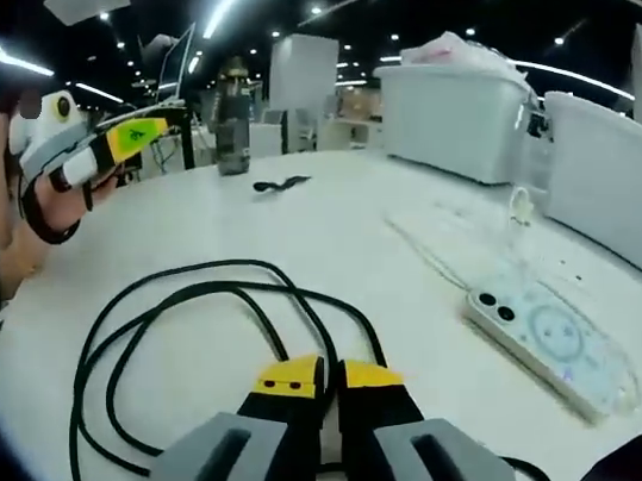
> Compared with the surface at <404, 372>, is the surface at <272, 157> closer to the camera? (yes/no)
no
> I want the one farther from the camera, the surface at <187, 163> or the surface at <290, 37>.
the surface at <290, 37>
> what is distance between the surface at <290, 386> and the surface at <290, 37>
Give it in centimetres. Spell it out.
five hundred thirty-six centimetres
